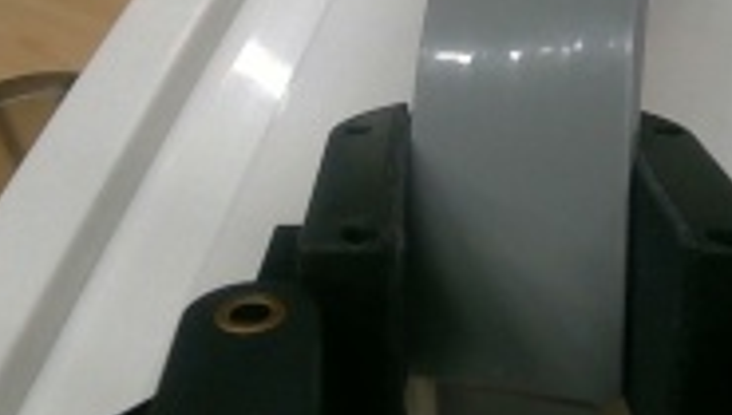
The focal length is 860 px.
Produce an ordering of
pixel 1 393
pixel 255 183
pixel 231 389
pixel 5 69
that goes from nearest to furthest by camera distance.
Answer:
pixel 231 389, pixel 1 393, pixel 255 183, pixel 5 69

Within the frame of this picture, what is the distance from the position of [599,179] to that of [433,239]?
1.9 centimetres

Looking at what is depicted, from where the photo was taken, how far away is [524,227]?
3.54 inches

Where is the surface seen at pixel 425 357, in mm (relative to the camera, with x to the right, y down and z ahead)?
(7, 16, 96)

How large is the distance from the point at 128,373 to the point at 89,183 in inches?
1.32

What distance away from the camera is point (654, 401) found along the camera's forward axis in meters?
0.080

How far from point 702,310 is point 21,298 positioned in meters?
0.085

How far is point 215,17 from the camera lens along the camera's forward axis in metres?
0.163

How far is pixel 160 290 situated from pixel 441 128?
2.00 inches

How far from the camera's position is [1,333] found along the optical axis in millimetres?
111

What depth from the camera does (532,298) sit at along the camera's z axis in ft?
0.298

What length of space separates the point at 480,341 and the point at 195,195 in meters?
0.060

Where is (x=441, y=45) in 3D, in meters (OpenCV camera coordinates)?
(0.008, -0.018, 0.094)

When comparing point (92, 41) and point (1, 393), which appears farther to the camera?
point (92, 41)

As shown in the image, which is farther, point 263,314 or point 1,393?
point 1,393

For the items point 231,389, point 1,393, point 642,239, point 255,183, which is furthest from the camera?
point 255,183

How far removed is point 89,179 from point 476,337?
0.225 feet

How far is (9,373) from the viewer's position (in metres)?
0.108

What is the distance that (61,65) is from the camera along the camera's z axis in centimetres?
44.6

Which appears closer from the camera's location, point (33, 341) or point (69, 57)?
point (33, 341)

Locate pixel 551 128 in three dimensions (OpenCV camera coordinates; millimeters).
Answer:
(19, -8, 88)

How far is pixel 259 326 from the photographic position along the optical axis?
0.227 feet

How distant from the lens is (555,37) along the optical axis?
0.294 ft
